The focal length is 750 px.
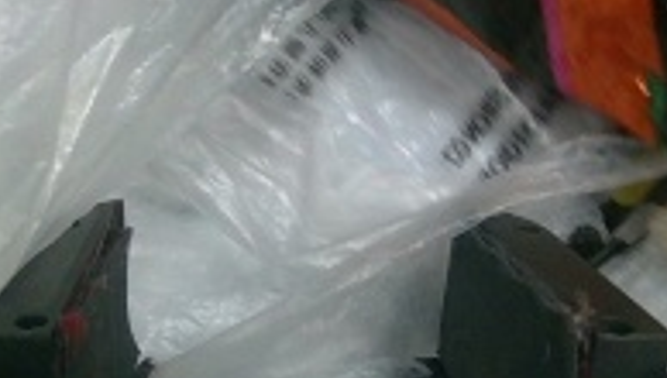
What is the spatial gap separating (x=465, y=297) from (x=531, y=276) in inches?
0.57

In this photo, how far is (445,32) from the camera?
13.1 cm

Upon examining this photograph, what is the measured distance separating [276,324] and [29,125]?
0.198ft

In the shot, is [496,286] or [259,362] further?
[259,362]

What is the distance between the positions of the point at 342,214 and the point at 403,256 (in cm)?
1.3

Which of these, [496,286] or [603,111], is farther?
[603,111]

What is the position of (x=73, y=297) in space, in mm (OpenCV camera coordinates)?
(-28, 12, 78)

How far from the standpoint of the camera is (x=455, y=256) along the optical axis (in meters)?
0.105

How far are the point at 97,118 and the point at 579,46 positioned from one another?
83 millimetres

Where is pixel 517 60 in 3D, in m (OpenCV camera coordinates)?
(0.028, -0.020, 0.124)

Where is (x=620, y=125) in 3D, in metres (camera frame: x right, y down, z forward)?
(0.043, -0.009, 0.123)

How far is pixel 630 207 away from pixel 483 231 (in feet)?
0.120

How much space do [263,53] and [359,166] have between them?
2.5cm

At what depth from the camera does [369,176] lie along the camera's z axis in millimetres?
126

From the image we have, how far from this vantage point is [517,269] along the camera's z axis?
0.298 ft

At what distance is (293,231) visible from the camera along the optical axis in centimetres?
12.2

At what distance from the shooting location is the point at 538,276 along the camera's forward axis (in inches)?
3.46

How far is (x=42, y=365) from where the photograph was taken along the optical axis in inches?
2.76

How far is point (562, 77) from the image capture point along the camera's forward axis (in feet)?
0.389

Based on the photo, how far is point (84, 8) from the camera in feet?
0.462
